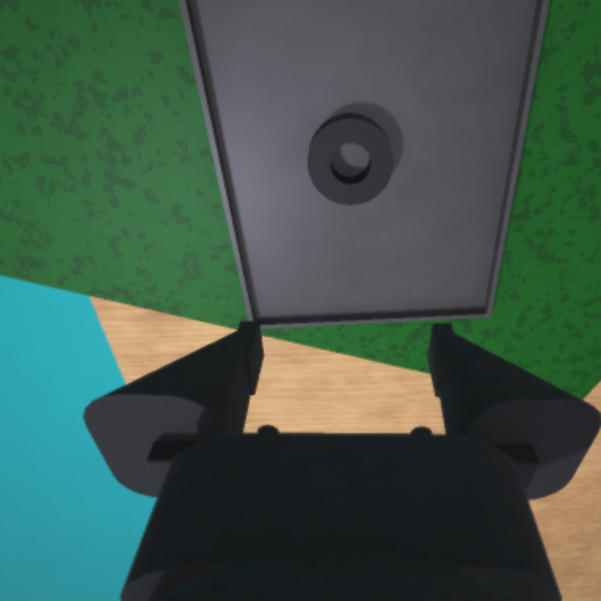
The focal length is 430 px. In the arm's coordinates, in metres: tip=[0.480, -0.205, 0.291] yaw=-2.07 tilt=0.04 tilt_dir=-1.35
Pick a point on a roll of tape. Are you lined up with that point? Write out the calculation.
Roll of tape: pixel (350, 184)
Spot straight below the gripper: (339, 141)
Gap right in the picture: about 0.009 m
Gap up in the picture: about -0.028 m
Picture right, in the arm's axes = (cos(yaw), sin(yaw)) = (cos(-2.07), sin(-2.07)) = (-0.479, -0.878)
Picture up, in the arm's axes = (-sin(yaw), cos(yaw)) = (0.878, -0.479)
Move = gap right * picture right + gap up * picture up = 0.009 * (-0.479, -0.878) + (-0.028) * (0.878, -0.479) = (-0.029, 0.006) m
Target = tip + move = (0.480, -0.205) + (-0.029, 0.006) = (0.451, -0.199) m
Length of the move = sqrt((-0.029)^2 + 0.006^2) = 0.030 m
Lined up (within 0.02 m)? 0.030 >= 0.02, so no
